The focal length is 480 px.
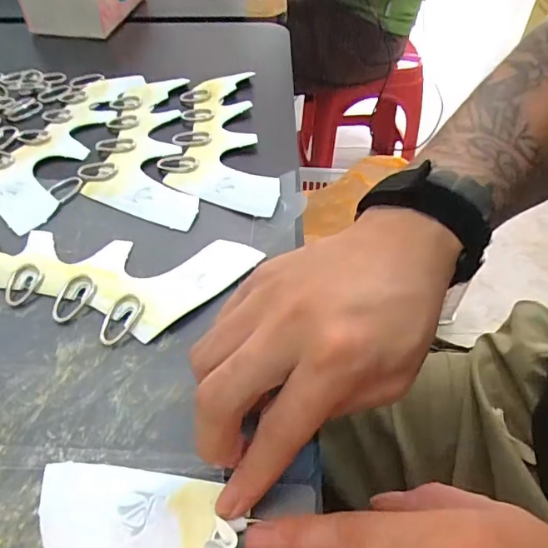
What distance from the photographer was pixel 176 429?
0.787ft

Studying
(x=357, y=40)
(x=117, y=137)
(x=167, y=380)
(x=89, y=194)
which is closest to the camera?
(x=167, y=380)

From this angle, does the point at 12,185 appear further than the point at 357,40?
No

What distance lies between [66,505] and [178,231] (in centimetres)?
18.7

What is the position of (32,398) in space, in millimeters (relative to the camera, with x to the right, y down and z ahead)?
(-127, 66, 251)

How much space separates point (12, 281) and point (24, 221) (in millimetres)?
62

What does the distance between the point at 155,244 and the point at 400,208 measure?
6.78 inches

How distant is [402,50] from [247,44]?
720 millimetres

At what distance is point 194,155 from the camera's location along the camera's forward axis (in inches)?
15.46

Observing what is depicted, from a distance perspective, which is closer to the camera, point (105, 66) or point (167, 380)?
point (167, 380)

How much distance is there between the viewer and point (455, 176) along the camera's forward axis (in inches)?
9.84

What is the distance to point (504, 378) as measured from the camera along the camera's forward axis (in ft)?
1.31

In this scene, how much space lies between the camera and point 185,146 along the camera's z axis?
40.4cm

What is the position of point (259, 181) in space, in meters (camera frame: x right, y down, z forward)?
(-0.011, -0.070, 0.362)

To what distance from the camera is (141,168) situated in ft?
1.25

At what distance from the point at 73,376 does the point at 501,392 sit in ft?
1.08

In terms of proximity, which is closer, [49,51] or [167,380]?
[167,380]

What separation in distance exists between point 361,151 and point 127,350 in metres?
1.56

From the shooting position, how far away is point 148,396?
0.826 feet

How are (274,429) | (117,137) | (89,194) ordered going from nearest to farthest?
(274,429) < (89,194) < (117,137)

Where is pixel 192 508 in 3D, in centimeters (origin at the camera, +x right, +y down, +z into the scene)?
(-3.7, 10.6, 21.5)

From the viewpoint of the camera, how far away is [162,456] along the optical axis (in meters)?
0.23

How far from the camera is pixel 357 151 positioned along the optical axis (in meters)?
1.69
